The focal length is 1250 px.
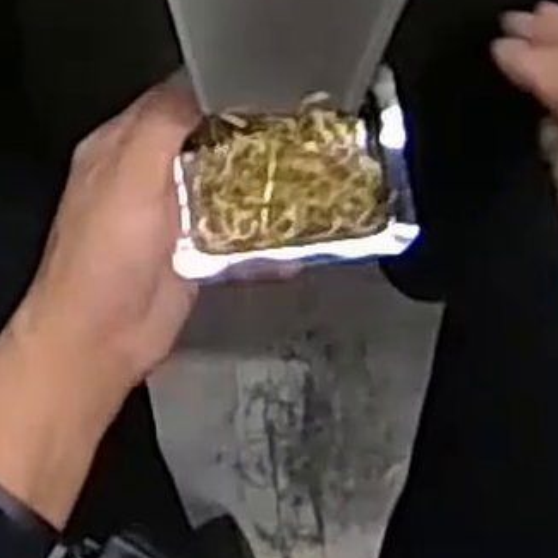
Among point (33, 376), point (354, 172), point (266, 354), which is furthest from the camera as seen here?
point (266, 354)

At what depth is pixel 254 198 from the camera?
0.485 meters

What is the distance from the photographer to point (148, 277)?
1.496 feet

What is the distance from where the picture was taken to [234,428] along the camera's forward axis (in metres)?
1.081

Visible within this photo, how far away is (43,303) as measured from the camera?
442 mm

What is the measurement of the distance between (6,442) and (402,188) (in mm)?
171

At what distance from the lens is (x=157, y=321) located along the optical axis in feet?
1.531

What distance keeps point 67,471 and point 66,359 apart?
39 millimetres

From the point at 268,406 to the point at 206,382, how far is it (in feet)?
0.188

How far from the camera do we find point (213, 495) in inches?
42.42

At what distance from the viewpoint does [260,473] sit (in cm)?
108.7

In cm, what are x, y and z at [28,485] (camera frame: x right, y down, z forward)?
(-8.5, 7.0, 42.9)

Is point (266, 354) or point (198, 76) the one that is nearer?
point (198, 76)

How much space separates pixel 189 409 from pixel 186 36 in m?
0.670

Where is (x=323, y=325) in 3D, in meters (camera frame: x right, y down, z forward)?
(0.037, 0.039, 1.099)

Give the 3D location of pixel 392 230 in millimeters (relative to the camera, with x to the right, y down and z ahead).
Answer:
(42, -18, 472)

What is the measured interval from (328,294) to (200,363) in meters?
0.127

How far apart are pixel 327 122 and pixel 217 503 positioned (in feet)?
2.123

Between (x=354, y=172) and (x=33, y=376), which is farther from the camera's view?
(x=354, y=172)

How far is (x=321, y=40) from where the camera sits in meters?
0.453

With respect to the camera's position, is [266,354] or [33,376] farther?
[266,354]

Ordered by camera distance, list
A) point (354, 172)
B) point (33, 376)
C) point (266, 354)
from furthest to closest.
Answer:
point (266, 354), point (354, 172), point (33, 376)

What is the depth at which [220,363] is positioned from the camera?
108.2 centimetres
